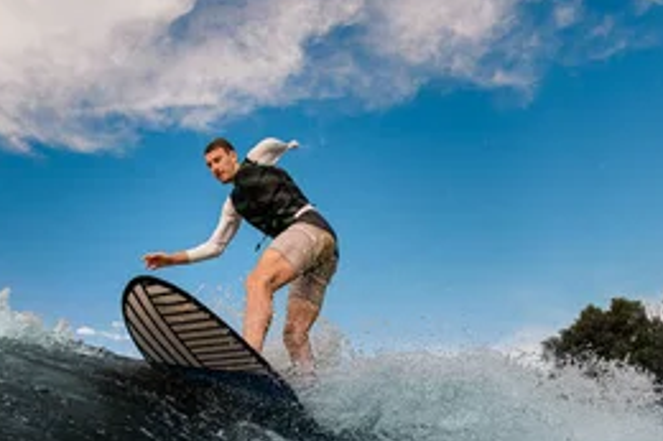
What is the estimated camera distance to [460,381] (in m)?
7.56

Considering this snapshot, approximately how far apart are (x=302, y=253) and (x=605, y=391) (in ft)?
10.6

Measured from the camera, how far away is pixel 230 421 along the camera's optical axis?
511 cm

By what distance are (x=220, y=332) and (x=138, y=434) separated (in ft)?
6.81

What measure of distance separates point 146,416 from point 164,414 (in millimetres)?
243

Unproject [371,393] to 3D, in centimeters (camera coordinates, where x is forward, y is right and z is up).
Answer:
(740, 38, -176)

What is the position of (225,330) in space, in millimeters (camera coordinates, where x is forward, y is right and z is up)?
(5950, -874, -906)

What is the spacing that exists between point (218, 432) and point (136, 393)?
76 cm

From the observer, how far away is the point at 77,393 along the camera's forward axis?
4.51 meters

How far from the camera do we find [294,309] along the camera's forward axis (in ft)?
26.1

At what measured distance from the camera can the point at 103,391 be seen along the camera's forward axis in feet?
15.9

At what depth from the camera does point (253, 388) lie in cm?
627

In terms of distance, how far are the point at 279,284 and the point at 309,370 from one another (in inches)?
41.4

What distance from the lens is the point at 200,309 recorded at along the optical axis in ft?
19.2

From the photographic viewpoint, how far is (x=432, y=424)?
645 centimetres

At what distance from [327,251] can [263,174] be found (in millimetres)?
1084

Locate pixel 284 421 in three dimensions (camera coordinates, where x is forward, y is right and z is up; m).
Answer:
(5.82, -0.39, -1.63)

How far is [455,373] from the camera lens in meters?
7.79
